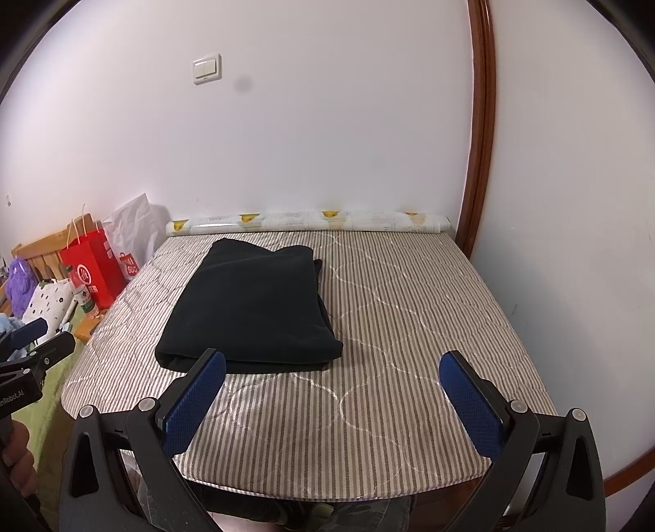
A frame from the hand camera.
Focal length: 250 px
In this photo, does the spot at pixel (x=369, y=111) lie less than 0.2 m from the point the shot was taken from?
no
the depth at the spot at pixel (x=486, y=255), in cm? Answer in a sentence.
From the viewpoint of this photo, the spot at pixel (x=486, y=255) is 67.1 cm away.
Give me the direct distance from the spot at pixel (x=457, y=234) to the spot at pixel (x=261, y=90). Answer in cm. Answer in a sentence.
Taking depth into account, the spot at pixel (x=457, y=234) and the spot at pixel (x=261, y=90) are 71.1 cm apart.
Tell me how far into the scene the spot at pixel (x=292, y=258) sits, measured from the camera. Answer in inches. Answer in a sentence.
From the lens, the spot at pixel (x=292, y=258) is about 20.8 in away.
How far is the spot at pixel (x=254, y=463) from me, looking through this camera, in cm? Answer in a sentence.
The depth of the spot at pixel (x=254, y=463) is 22.9 cm.
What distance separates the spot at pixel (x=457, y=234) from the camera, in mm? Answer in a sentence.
Seen from the camera, the spot at pixel (x=457, y=234) lies at a depth of 722 mm.
